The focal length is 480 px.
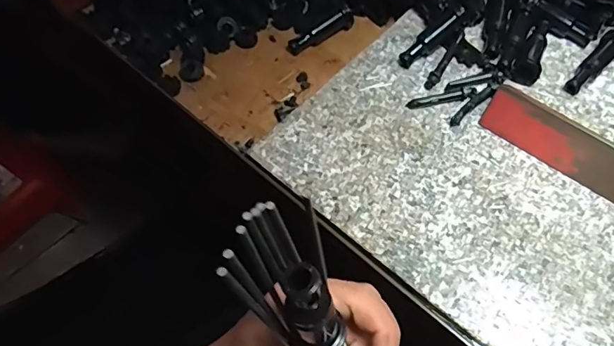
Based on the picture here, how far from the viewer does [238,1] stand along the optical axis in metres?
0.488

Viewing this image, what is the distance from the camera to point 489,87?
1.286ft

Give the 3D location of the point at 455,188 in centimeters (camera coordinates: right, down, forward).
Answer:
(11.6, 1.1, 35.6)

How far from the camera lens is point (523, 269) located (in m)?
0.316

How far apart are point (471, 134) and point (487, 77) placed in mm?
57

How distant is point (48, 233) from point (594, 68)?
1343 millimetres

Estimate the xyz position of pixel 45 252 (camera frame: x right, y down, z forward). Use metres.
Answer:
(-0.650, 0.207, 1.329)

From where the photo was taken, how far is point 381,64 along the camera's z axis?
1.405 ft

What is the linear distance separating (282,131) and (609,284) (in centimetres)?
27.6

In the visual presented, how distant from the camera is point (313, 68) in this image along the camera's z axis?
1.535 feet

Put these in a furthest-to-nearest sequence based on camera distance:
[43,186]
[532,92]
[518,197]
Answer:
[43,186]
[532,92]
[518,197]

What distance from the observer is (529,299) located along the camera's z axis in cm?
30.4

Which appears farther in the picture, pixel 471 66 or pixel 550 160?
pixel 471 66

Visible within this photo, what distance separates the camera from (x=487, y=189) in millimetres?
351

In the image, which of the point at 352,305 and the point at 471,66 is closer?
the point at 352,305

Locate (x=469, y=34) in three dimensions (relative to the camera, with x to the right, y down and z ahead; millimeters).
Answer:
(150, -127, 432)

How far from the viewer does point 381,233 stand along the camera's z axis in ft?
1.136

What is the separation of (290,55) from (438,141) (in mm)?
177

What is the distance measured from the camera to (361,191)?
366 millimetres

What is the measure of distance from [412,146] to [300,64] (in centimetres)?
15.1

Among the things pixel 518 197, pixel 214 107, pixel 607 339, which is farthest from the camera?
pixel 214 107

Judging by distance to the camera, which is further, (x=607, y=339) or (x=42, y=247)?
(x=42, y=247)

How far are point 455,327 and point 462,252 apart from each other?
0.054 meters
